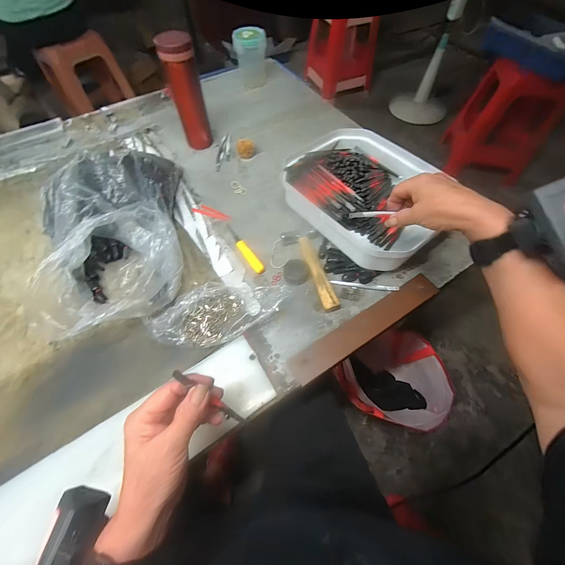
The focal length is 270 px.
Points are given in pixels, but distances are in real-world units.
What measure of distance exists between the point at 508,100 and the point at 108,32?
2.267 m

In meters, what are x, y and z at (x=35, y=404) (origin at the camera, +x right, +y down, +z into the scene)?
(-0.316, 0.155, 0.339)

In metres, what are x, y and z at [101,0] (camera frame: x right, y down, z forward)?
(-1.029, -1.603, 1.507)

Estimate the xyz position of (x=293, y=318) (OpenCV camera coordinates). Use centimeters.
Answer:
(1.6, 5.3, 39.2)

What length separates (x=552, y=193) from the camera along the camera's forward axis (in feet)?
0.721

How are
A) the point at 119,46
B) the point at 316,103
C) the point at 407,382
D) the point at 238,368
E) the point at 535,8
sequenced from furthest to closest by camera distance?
the point at 119,46 > the point at 535,8 > the point at 407,382 > the point at 316,103 > the point at 238,368

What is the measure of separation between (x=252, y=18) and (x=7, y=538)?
9.324ft

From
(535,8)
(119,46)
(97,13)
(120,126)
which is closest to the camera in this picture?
(120,126)

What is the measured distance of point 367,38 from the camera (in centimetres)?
164.2

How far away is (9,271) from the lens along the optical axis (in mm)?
439

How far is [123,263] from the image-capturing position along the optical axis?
0.439 metres

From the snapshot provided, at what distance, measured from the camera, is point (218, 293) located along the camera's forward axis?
0.400 metres

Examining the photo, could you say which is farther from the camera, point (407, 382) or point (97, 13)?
point (97, 13)

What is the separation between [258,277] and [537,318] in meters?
0.331

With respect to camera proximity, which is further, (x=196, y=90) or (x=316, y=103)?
(x=316, y=103)

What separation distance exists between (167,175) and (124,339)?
11.63 inches

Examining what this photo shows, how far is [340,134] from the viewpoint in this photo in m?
0.496

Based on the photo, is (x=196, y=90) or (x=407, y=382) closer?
(x=196, y=90)

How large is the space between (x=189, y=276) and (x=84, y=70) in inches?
64.48

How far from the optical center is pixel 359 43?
5.469 ft

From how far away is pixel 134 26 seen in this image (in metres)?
1.679

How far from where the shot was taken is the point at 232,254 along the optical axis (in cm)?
45.0

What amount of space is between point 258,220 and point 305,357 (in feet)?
0.877
